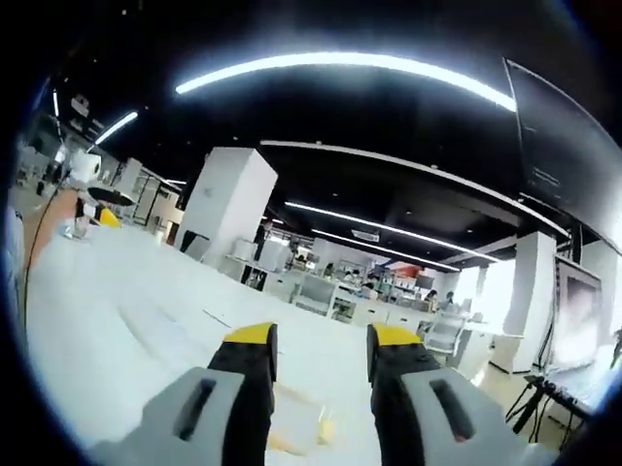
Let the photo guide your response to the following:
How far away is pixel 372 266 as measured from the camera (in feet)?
15.680

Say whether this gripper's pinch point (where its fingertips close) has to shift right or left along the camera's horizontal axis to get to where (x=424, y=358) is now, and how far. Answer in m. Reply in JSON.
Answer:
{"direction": "right", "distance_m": 0.033}

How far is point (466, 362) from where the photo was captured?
5.995ft

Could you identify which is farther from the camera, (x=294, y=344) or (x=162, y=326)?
(x=294, y=344)

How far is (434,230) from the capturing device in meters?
4.321

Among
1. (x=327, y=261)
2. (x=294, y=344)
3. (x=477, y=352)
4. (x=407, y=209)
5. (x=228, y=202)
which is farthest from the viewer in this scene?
(x=327, y=261)

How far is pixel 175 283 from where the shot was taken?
64.6cm

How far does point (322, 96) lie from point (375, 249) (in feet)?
12.219

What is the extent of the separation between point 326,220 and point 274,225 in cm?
132.7

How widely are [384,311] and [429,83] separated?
260.5 cm

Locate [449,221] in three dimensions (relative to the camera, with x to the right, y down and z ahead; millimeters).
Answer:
(2719, -302, 3754)

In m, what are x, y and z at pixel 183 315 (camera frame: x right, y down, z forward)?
(-0.379, 0.217, 0.439)

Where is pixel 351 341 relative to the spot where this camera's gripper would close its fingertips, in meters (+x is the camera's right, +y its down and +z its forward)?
(0.108, 0.366, 0.612)

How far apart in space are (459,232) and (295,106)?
13.868 feet

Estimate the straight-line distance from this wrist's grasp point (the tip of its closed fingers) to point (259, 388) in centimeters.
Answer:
8.0

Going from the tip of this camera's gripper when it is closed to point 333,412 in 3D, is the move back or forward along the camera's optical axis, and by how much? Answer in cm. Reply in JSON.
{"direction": "forward", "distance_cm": 14.0}

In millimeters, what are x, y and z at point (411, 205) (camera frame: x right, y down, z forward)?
(1769, -603, 3733)

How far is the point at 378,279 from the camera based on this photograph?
459.1cm

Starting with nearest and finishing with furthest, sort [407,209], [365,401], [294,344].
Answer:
[365,401] → [294,344] → [407,209]

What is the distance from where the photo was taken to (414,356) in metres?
0.072

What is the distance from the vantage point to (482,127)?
5.123ft

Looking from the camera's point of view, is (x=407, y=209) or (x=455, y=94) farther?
(x=407, y=209)

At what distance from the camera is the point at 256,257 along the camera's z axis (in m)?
3.164

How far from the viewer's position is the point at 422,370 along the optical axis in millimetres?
60

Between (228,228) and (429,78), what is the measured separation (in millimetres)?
3467

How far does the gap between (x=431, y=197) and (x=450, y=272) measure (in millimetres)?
2771

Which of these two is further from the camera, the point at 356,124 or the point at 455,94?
the point at 356,124
